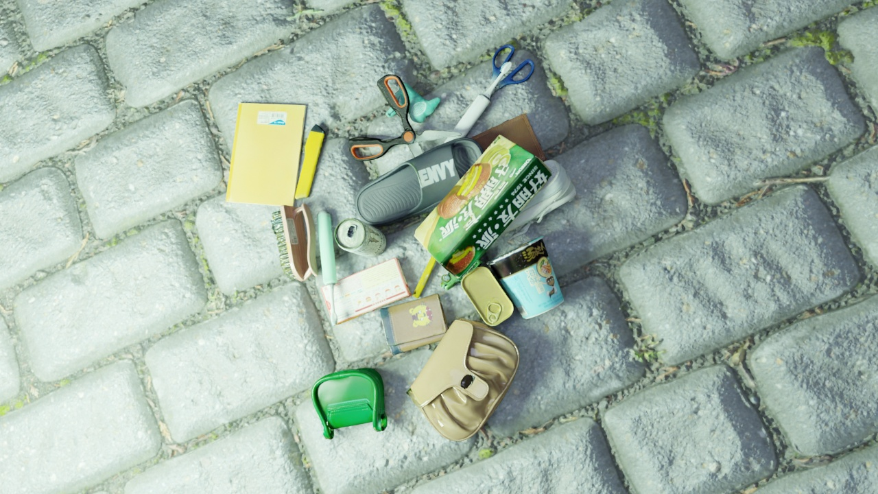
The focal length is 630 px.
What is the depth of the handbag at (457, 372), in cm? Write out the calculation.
Opposite edges: (499, 332), (435, 430)
Real size parallel to the image plane ≈ 20.3 cm
Apparent size = √((499 - 435)² + (430 - 332)²) = 117 px
Distance from the camera = focal length × real size / apparent size = 630 × 20.3 / 117 = 109.3 cm
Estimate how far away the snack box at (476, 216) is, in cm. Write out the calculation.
Opposite edges: (527, 150), (437, 260)
Real size parallel to the image plane ≈ 24.4 cm
Apparent size = √((527 - 437)² + (260 - 150)²) = 142 px
Distance from the camera = focal length × real size / apparent size = 630 × 24.4 / 142 = 108.3 cm
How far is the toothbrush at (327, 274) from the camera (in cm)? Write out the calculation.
Opposite edges: (324, 210), (333, 325)
Real size parallel to the image plane ≈ 21.5 cm
Apparent size = √((333 - 324)² + (325 - 210)²) = 115 px
Distance from the camera = focal length × real size / apparent size = 630 × 21.5 / 115 = 117.8 cm
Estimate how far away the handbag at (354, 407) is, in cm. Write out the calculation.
Opposite edges: (313, 406), (384, 394)
Real size parallel to the image plane ≈ 13.0 cm
Apparent size = √((384 - 313)² + (406 - 394)²) = 72 px
Distance from the camera = focal length × real size / apparent size = 630 × 13.0 / 72 = 113.8 cm
